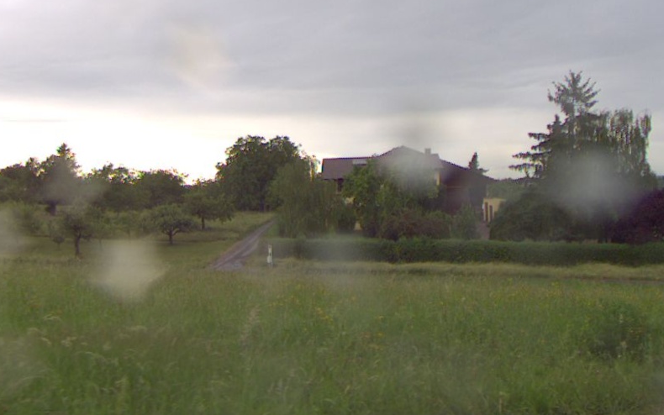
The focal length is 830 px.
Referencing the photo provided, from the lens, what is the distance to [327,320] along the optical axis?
8.67 meters

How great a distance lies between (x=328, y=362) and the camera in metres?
6.28

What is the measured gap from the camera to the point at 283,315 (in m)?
8.81

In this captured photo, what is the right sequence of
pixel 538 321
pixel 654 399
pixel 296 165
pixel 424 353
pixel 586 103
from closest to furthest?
1. pixel 654 399
2. pixel 424 353
3. pixel 538 321
4. pixel 296 165
5. pixel 586 103

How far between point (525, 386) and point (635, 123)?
7236 centimetres

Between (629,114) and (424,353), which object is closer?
(424,353)

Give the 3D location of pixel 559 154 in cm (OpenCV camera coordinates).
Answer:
(1747, -389, 6830)

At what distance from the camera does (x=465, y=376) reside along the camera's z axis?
21.8ft

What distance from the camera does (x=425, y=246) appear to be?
64712 millimetres

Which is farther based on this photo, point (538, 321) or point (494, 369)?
point (538, 321)

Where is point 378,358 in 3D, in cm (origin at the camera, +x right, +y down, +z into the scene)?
(33, 110, 635)

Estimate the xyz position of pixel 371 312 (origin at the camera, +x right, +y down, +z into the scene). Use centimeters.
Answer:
(41, 114, 940)

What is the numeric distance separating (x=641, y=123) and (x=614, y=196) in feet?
36.7

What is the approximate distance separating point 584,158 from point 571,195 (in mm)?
3795

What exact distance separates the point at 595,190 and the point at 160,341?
63339 mm

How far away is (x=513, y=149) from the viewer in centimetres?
6897

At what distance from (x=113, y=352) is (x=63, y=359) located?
375 millimetres

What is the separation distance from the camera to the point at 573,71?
6803cm

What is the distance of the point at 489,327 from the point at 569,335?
74 centimetres

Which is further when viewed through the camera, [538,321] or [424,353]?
[538,321]

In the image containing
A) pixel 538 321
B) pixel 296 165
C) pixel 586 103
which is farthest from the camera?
pixel 586 103

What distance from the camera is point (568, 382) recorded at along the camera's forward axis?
6.46 meters

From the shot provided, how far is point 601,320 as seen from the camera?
832 cm
